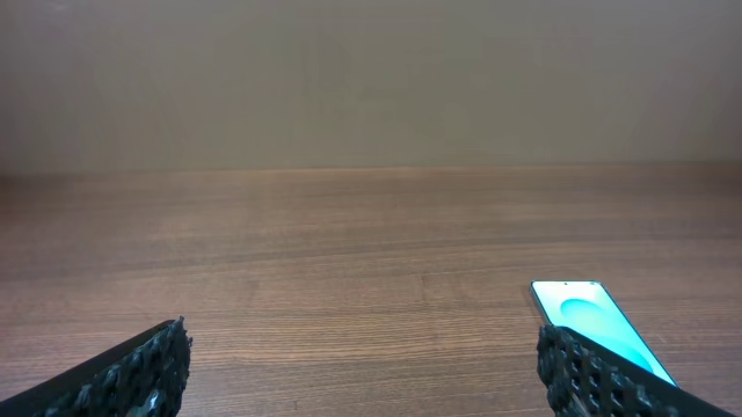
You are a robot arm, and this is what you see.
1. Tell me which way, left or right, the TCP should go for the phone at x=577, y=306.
right
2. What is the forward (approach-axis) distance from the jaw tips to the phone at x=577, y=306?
0.193 meters
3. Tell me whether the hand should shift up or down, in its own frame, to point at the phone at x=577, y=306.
down
